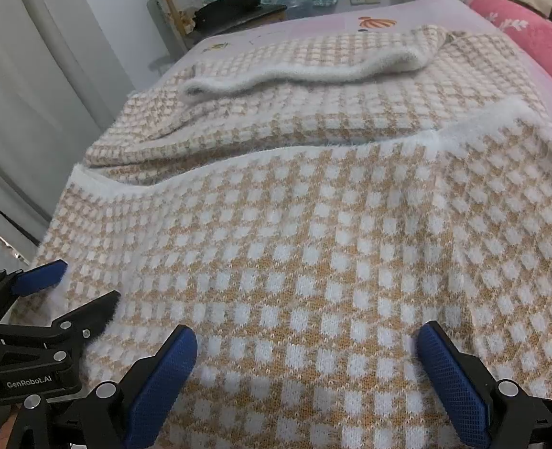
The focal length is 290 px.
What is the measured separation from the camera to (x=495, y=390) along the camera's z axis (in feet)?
0.18

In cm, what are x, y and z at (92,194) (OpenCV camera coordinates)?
(-17.2, -3.1, 23.4)

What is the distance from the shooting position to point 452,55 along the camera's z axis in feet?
0.64

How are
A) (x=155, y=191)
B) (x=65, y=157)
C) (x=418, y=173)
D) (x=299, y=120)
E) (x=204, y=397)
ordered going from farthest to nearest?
(x=65, y=157) > (x=155, y=191) > (x=299, y=120) > (x=418, y=173) > (x=204, y=397)

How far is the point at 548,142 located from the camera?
10.0 centimetres

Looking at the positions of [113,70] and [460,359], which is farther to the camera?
[113,70]

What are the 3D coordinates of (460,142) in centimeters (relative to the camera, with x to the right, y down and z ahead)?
(9.4, -4.5, 12.7)

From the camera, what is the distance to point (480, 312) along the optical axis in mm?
92

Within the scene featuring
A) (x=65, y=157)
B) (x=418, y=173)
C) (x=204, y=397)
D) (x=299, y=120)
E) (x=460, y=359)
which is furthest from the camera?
(x=65, y=157)

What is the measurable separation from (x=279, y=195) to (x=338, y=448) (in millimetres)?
113

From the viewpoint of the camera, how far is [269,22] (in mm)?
969

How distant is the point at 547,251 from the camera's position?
87 millimetres

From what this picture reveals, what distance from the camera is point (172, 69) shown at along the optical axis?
48.2 centimetres

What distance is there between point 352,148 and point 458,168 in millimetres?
55

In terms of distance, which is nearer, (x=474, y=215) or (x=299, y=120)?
(x=474, y=215)

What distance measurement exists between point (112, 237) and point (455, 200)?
0.22 metres

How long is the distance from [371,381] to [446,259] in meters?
0.06

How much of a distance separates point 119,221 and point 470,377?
221 mm

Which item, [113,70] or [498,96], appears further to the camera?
[113,70]

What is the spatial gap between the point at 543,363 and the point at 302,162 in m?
0.15

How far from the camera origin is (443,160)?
0.416ft

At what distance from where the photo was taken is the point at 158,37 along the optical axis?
1.44 meters

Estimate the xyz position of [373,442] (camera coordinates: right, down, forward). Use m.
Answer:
(0.030, 0.071, 0.073)
